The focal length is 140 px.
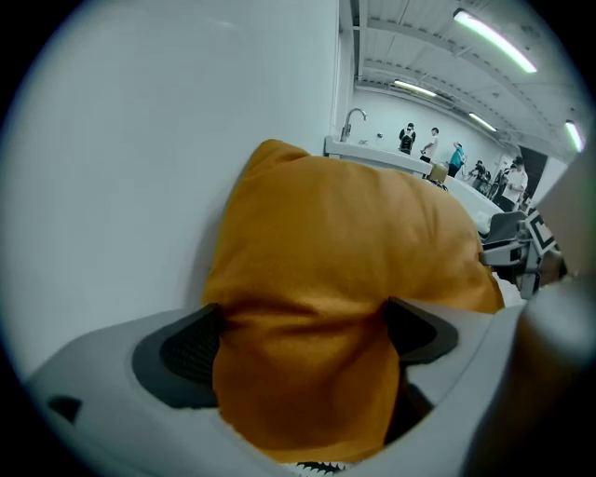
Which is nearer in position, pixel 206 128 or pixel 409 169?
pixel 206 128

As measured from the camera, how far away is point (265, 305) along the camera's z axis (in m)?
0.08

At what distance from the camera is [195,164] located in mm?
88

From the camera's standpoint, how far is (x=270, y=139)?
170 millimetres

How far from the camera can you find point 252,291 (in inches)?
3.26

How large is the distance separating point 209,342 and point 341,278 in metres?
0.10

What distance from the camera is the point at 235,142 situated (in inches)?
4.70

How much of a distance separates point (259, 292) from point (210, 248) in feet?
0.26

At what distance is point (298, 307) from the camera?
0.08 metres

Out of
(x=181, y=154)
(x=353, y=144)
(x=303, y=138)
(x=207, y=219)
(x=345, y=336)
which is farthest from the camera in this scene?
(x=353, y=144)

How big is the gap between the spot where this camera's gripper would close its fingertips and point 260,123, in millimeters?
205

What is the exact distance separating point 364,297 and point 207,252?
5.57 inches

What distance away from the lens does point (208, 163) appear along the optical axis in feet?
0.33

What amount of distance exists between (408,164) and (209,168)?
72.1 centimetres

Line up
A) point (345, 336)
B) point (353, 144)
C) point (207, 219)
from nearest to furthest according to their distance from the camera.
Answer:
point (345, 336) → point (207, 219) → point (353, 144)

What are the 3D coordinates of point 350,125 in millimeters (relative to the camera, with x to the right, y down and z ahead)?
(355, -792, 819)

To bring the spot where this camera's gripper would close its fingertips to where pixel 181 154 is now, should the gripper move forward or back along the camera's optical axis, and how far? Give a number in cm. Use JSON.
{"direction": "back", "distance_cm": 3.6}

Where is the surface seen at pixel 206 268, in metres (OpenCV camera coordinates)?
(-0.095, 0.033, 0.124)

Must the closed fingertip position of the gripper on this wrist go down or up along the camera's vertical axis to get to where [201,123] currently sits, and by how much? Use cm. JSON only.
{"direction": "up", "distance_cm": 14.2}

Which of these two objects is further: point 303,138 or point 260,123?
point 303,138

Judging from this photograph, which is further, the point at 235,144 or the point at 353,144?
the point at 353,144

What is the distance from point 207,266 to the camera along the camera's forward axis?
0.408 ft

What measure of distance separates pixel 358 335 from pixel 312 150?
45.5cm

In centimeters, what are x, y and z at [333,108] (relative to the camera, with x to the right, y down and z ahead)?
(16.8, -65.0, 55.9)

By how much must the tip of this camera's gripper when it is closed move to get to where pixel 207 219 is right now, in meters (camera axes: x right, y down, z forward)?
(-0.094, -0.069, 0.005)

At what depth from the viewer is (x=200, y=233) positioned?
111 millimetres

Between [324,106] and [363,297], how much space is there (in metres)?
0.60
